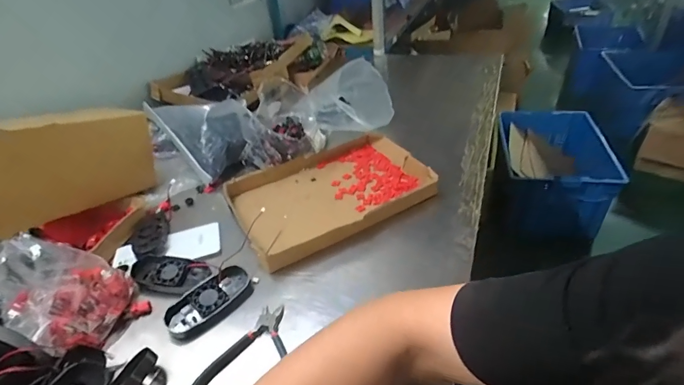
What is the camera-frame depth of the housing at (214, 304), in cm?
49.4
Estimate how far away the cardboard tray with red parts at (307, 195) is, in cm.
65.6
